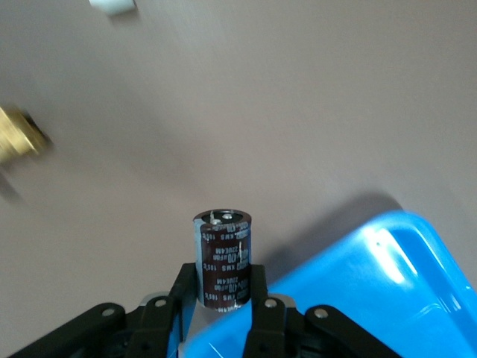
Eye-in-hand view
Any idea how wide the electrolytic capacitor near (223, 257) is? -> 1.1 in.
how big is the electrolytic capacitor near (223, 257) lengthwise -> 2.1 in.
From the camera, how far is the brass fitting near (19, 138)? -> 9.1 in.
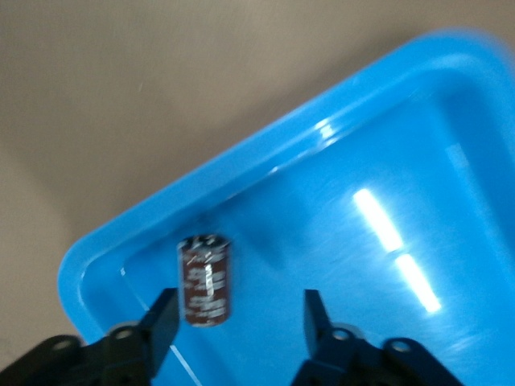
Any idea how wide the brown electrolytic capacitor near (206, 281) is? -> 1.0 in.
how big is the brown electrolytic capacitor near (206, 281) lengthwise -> 1.9 in.
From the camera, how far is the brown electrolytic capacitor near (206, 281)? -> 6.3 in.
